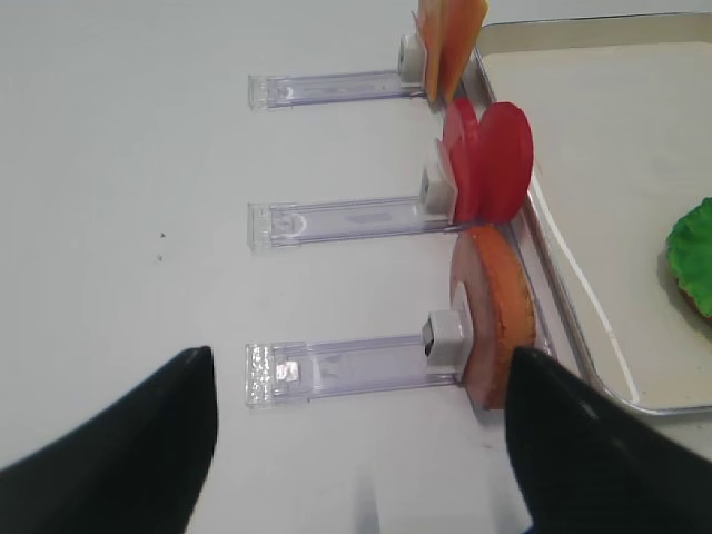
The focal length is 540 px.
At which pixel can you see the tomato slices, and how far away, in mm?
(490, 162), 350 mm

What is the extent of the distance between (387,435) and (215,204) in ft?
0.689

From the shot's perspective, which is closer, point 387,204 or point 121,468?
point 121,468

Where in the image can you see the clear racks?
(356, 366)

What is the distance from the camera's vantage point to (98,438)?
80 millimetres

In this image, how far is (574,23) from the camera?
495 millimetres

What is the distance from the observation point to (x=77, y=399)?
0.322 metres

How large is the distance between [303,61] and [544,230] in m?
0.272

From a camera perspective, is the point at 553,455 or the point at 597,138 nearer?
the point at 553,455

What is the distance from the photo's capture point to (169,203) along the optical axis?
40.9 centimetres

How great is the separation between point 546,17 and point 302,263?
358 millimetres

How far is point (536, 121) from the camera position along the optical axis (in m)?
0.454

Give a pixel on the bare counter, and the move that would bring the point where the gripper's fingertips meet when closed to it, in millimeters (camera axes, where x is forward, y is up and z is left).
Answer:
[124, 167], offset (309, 87, 184)

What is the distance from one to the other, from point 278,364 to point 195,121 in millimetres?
235

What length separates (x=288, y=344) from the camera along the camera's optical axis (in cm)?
34.1

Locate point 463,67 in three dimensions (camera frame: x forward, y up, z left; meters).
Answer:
(0.433, 0.138, -0.084)

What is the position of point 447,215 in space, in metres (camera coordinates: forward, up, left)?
(0.388, 0.019, -0.064)

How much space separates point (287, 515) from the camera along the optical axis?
0.285 m

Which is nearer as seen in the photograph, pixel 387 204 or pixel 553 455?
pixel 553 455

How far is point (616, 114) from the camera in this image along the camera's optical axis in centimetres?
45.5

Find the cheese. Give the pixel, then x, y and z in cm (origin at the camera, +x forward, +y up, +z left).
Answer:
(451, 39), at (42.3, 15.7, -7.3)
